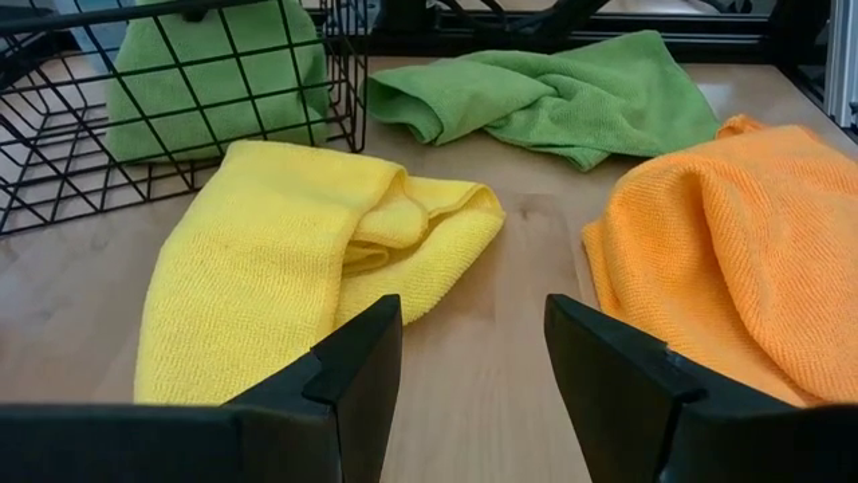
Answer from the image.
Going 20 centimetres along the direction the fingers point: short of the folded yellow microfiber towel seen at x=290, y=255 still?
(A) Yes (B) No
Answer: (B)
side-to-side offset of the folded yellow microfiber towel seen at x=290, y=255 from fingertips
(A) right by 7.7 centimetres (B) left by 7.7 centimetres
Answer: (B)
